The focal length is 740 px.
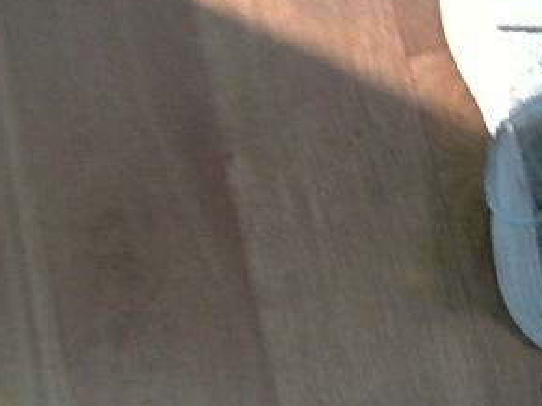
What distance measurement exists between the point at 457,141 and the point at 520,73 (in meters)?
0.064

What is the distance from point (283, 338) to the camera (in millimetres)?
385

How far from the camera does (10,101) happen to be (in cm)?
39.7

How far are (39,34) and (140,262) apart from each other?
139 mm

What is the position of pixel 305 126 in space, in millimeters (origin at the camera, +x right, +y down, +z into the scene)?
(17, -40, 394)

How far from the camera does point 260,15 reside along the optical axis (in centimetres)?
39.8

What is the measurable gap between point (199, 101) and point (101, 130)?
0.183 feet

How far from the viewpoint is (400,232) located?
1.273 feet

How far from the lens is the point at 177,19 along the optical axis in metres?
0.399

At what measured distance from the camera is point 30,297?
38.8cm

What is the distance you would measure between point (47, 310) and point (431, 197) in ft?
0.687

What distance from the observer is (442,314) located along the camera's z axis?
384mm

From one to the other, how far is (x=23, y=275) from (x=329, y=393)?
173 millimetres

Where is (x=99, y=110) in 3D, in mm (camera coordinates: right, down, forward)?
(-94, -51, 396)

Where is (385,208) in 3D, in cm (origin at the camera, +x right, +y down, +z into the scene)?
(5.7, 0.3, 38.9)

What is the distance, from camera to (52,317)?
38.7 cm

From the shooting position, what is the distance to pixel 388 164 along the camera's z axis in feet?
1.283
